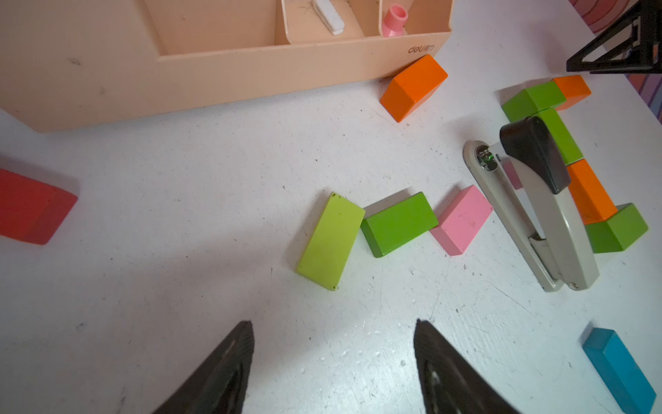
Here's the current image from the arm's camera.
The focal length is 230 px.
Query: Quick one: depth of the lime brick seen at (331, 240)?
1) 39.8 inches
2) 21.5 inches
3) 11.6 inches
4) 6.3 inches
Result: 4
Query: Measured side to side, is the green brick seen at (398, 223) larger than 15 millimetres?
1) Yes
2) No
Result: 1
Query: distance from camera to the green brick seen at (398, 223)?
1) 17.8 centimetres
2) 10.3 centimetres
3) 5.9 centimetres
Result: 1
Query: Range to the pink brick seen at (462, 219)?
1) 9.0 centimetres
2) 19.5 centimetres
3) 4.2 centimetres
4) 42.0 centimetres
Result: 2
